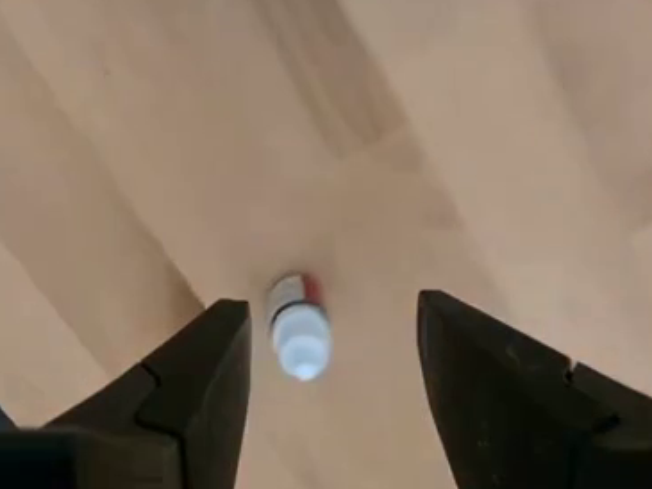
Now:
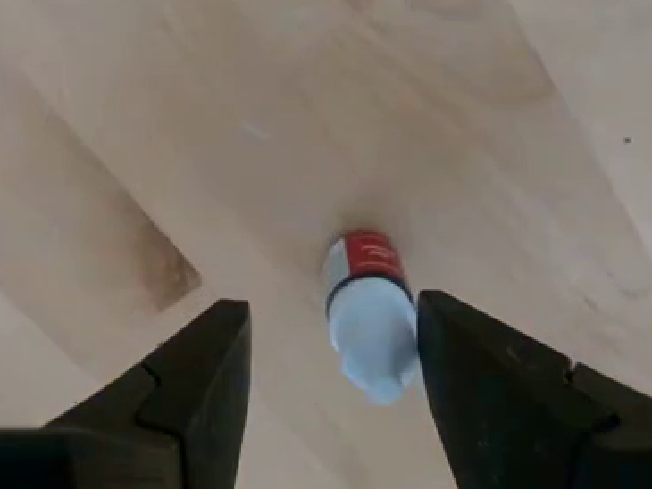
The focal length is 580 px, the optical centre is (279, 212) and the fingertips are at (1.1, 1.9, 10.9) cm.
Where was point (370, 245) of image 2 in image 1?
[309, 283]
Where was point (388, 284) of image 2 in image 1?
[317, 311]
